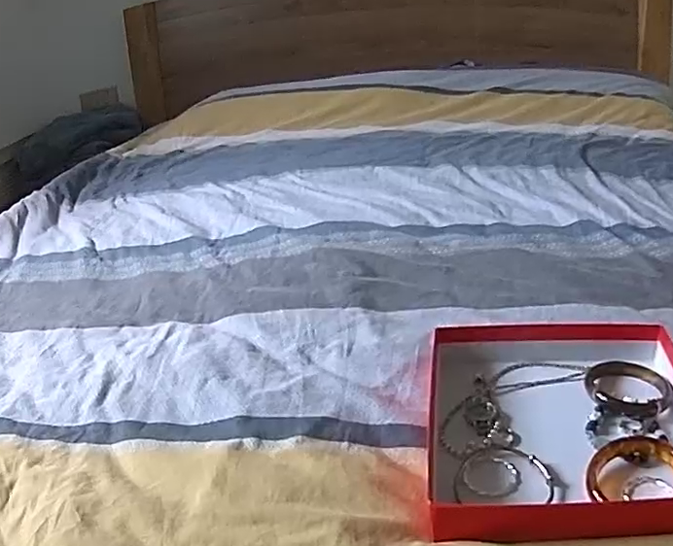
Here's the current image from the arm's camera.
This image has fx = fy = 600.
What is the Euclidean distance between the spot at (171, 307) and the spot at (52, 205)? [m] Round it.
Approximately 0.74 meters.
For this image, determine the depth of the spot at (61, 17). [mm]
Approximately 2000 millimeters.
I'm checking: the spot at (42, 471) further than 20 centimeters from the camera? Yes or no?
Yes.
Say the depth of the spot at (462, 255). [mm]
Approximately 721 millimeters.
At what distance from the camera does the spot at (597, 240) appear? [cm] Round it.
Approximately 74 centimeters.
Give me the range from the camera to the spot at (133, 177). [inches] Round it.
Approximately 55 inches.
